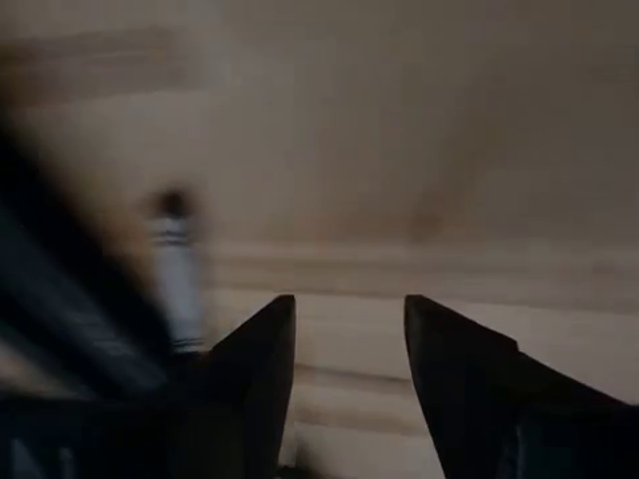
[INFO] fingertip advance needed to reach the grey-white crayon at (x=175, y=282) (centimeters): 2.4
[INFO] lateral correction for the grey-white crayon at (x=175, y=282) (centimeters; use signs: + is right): -5.4
